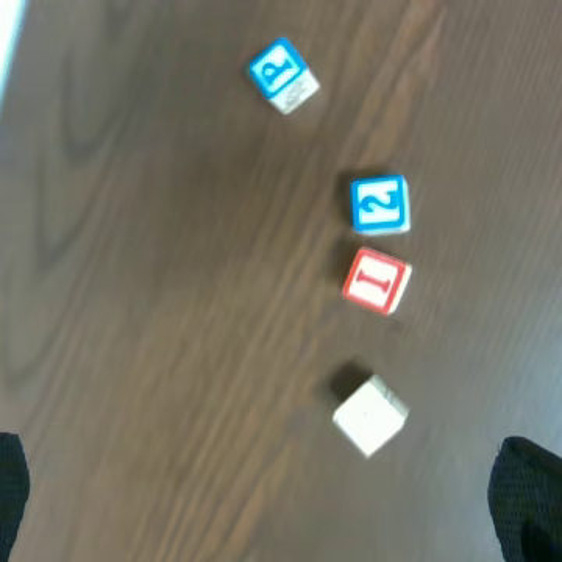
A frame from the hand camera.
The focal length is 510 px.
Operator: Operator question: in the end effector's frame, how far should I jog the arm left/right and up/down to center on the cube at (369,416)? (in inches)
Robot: The in-plane displacement from the gripper axis to the cube at (369,416) amounts to 2.7 in to the right and 5.0 in down.
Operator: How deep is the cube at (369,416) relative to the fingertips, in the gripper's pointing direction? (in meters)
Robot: The cube at (369,416) is 0.158 m ahead.
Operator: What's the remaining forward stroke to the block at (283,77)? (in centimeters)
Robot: 26.8 cm.
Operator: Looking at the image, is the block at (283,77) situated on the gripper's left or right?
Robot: Easy: right.
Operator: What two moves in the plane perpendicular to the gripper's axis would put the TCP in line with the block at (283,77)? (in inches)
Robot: Move 0.7 in to the right and 1.9 in up.
